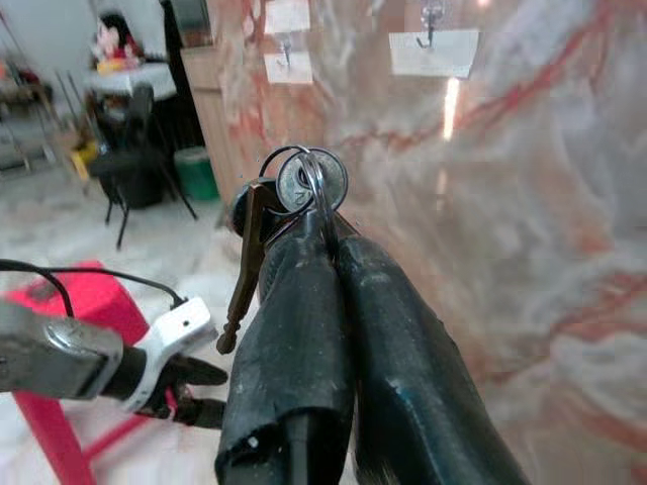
Measured from the camera, the point at (550, 97) is 270 mm away.
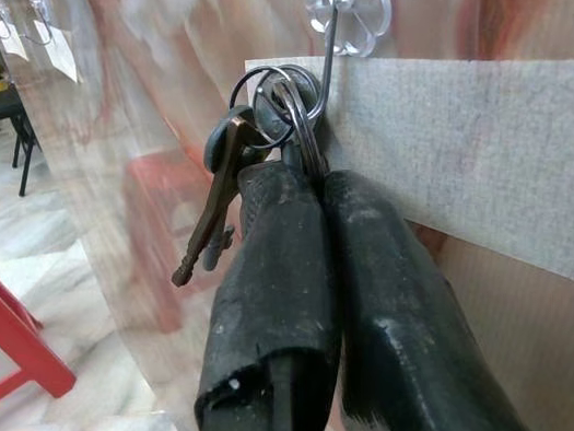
Measured from the camera, the tape strip at (481, 152) is 74 mm away.
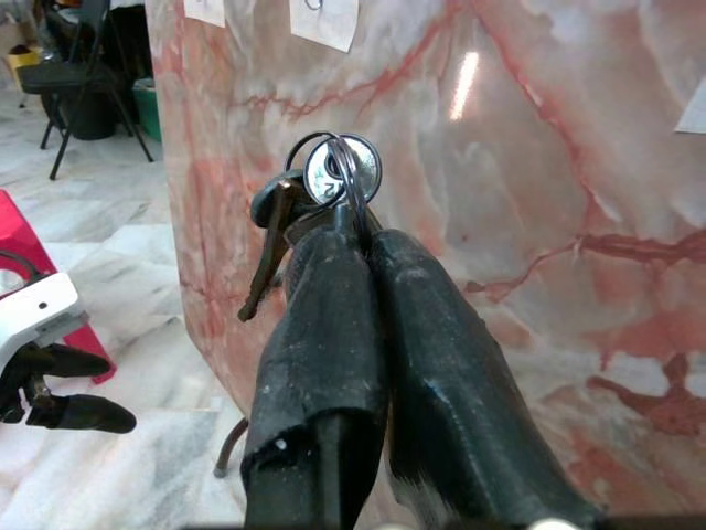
Measured from the camera, the point at (635, 210) is 200 mm away.
